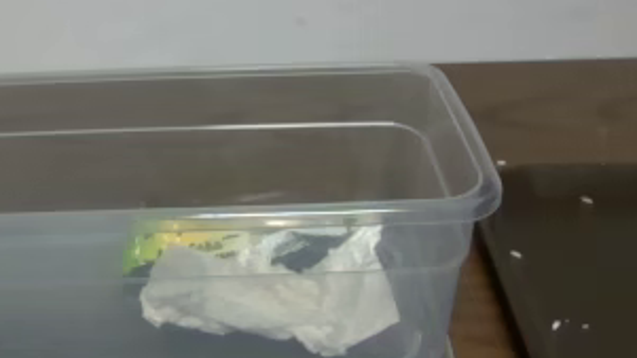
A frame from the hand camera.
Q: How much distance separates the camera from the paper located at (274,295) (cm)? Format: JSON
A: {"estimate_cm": 27.4}
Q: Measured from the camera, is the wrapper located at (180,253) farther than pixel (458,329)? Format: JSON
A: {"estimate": false}
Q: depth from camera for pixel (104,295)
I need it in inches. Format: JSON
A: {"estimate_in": 10.4}
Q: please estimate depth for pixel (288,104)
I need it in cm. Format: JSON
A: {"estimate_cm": 36.1}
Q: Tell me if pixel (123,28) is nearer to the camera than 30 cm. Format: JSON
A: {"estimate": false}
